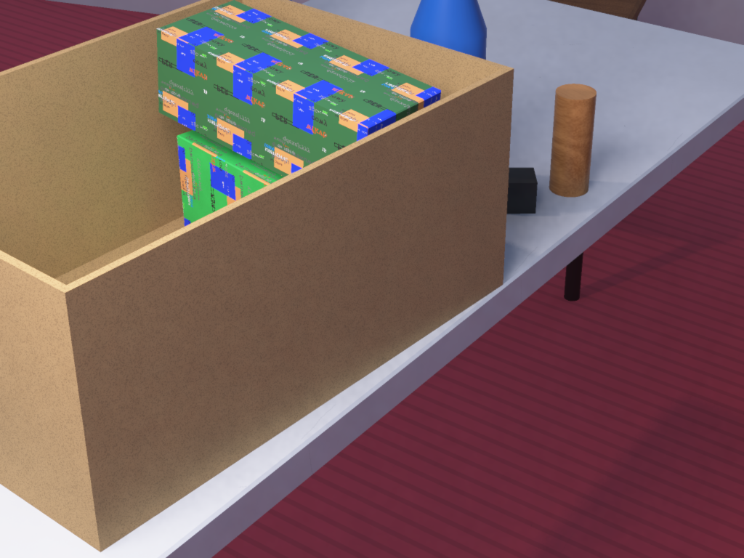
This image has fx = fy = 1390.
What distance separates the cylinder at x=572, y=139 from the camera? Roughly is fine.
about 1118 mm
What distance separates the block at x=522, y=190 from the camera? Roughly is fine.
about 1110 mm
What distance separates the box at x=276, y=87 from the camera? Roughly is fine.
about 925 mm
What distance separates the surface at x=29, y=495 from the camera? Roughly is fine.
about 811 mm
What distance separates the surface at x=292, y=495 from the camera? Roughly is fine.
about 2030 mm
What distance separates the surface at x=729, y=212 from the camera? Roughly is fine.
about 2772 mm
How far does the surface at x=203, y=354 lie from the point of view of this shot? Roughly is fine.
about 790 mm
